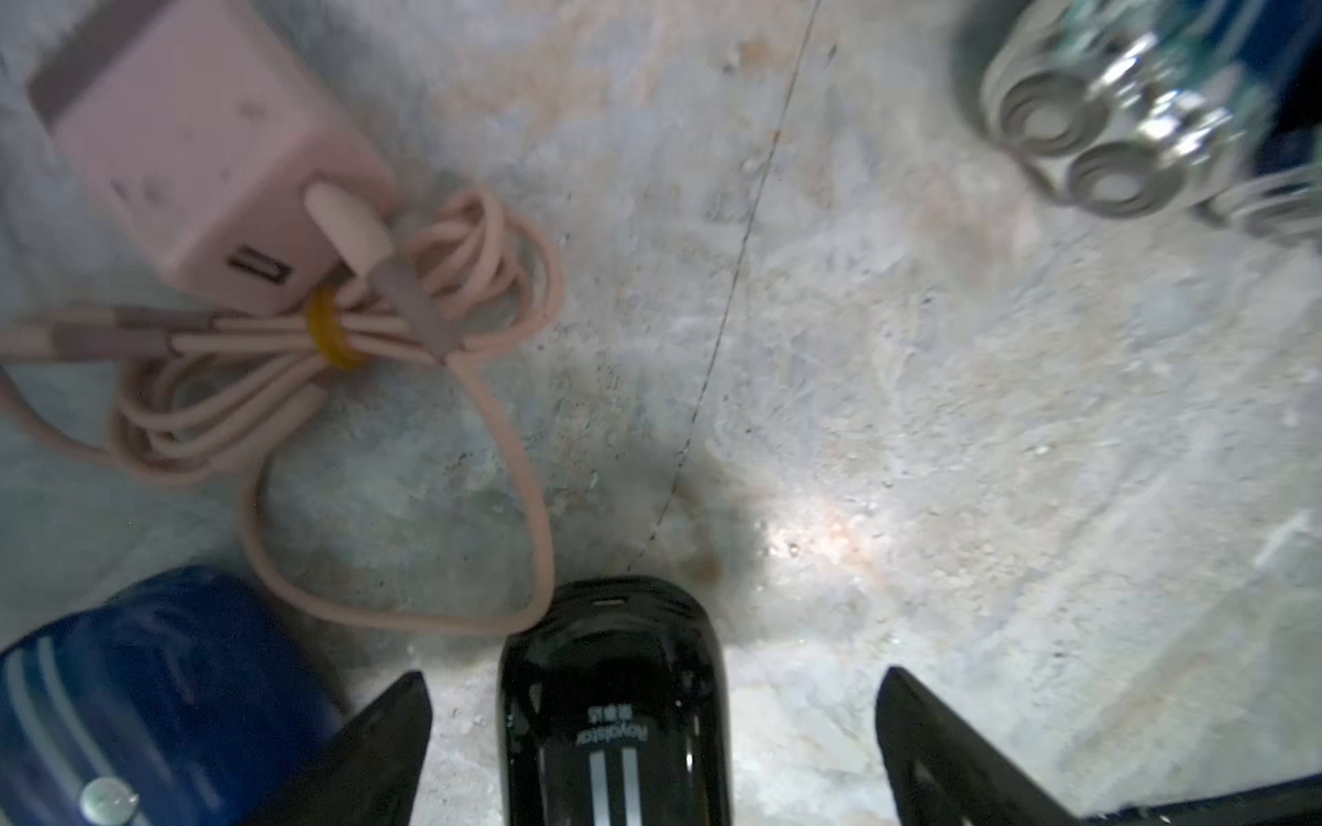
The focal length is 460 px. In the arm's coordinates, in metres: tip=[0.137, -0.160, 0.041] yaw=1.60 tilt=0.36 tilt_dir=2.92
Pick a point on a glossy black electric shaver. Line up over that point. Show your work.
Glossy black electric shaver: pixel (615, 714)
Going straight down, the gripper lands at: (647, 645)
Offset right in the picture ~ -0.008 m
Offset up in the picture ~ -0.013 m
Picture right, in the arm's axes = (cos(yaw), sin(yaw)) = (cos(1.60), sin(1.60)) = (-0.029, 1.000)
Picture up, in the arm's axes = (-sin(yaw), cos(yaw)) = (-1.000, -0.029)
Move = offset right * picture right + offset up * picture up = -0.008 * (-0.029, 1.000) + (-0.013) * (-1.000, -0.029) = (0.013, -0.008) m
Target = tip + move = (0.137, -0.160) + (0.013, -0.008) = (0.150, -0.168) m
Length of the move = sqrt(0.013**2 + (-0.008)**2) = 0.015 m
Lined up already (within 0.02 m)? 0.015 < 0.02, so yes
